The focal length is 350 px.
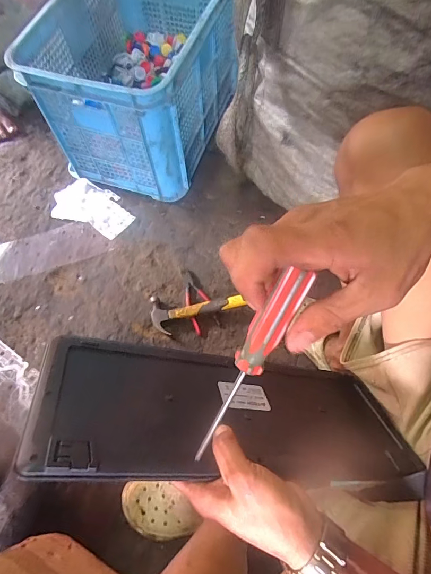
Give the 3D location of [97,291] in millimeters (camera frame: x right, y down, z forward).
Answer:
(-277, 15, 820)

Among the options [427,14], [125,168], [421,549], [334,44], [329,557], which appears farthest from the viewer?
[125,168]

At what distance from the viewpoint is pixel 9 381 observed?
70.1cm

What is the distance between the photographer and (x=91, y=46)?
914 mm

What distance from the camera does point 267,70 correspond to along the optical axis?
0.661 metres

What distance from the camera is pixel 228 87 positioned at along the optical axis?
1002 millimetres

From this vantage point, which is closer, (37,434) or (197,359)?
(37,434)

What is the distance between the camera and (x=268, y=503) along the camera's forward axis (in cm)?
25.9

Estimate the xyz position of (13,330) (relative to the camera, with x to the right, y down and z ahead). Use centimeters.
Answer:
(-44.8, 9.9, 76.4)

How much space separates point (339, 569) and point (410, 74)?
0.543 meters

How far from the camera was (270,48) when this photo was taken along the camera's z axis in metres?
0.618

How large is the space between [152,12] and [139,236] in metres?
0.601

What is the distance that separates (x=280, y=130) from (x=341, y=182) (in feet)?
1.132

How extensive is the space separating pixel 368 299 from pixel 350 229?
0.042 m

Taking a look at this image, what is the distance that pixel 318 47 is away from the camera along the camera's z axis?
0.535 m

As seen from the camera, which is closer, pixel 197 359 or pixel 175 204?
pixel 197 359

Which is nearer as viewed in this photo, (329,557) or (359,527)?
(329,557)

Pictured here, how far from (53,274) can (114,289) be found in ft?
0.504

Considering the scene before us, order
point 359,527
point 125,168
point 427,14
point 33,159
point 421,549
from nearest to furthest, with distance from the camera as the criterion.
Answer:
1. point 421,549
2. point 359,527
3. point 427,14
4. point 125,168
5. point 33,159

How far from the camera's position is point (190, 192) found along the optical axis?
95.1 centimetres

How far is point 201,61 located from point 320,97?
396 millimetres

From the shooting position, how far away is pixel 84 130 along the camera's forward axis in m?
0.800

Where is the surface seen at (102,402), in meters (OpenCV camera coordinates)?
(-0.107, 0.110, 0.318)
